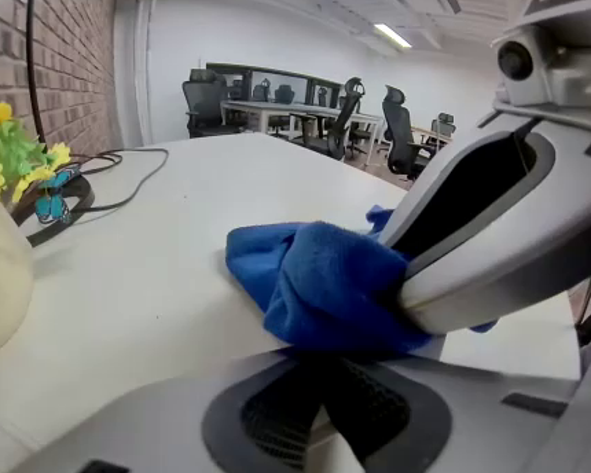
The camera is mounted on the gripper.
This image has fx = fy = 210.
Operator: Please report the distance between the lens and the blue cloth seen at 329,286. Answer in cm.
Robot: ~6.7 cm
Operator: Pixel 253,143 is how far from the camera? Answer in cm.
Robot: ~49.5 cm
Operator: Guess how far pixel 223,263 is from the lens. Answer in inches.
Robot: ~6.4 in
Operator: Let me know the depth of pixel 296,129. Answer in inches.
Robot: ~130.8 in
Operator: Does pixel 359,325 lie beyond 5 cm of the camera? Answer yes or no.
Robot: yes
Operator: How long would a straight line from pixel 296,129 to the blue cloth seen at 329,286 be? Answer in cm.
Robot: ~373.5 cm
